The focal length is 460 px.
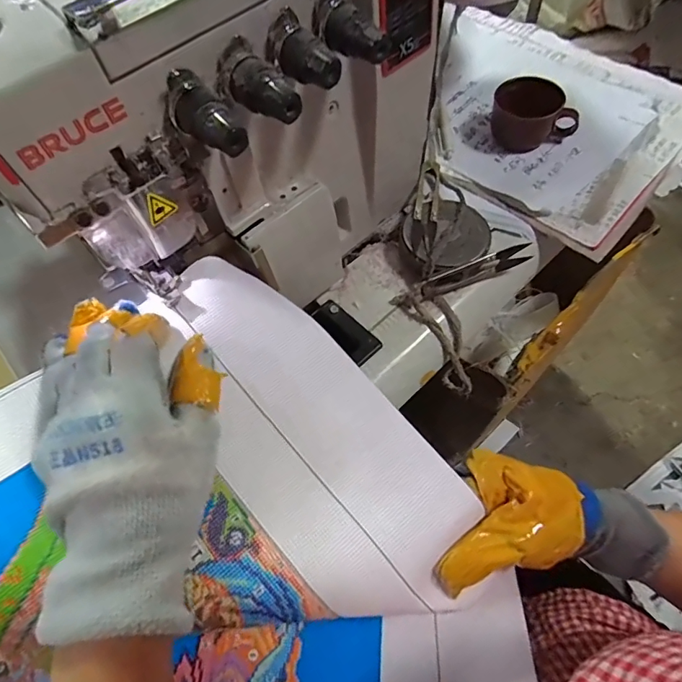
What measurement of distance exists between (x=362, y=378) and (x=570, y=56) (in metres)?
0.528

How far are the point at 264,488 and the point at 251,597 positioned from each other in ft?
0.174

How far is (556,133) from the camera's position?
465mm

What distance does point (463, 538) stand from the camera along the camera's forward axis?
26.3cm

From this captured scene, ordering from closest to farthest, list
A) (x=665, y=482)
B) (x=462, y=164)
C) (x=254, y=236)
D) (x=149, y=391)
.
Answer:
(x=149, y=391)
(x=254, y=236)
(x=462, y=164)
(x=665, y=482)

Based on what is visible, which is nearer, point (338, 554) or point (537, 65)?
point (338, 554)

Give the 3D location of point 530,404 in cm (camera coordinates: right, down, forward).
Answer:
(45.8, 15.4, 110.1)

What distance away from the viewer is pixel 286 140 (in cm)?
29.5

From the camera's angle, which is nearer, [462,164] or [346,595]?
[346,595]

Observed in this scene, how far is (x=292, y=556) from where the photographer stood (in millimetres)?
241

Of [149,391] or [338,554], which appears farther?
[338,554]

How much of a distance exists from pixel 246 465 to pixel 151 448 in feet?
0.218

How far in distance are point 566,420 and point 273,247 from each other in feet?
3.292

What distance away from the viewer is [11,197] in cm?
20.8

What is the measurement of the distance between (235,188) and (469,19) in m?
0.509

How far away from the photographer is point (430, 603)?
25.5 cm

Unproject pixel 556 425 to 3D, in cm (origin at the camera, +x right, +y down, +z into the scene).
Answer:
(50.9, 20.0, 107.8)

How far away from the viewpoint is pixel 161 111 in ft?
0.743

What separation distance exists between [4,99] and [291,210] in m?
0.160

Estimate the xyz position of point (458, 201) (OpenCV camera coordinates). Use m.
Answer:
(0.107, -0.127, 0.416)

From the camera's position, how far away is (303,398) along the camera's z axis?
0.888ft

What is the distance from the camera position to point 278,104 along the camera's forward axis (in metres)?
0.224

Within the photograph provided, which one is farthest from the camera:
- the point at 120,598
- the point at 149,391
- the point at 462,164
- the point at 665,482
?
the point at 665,482
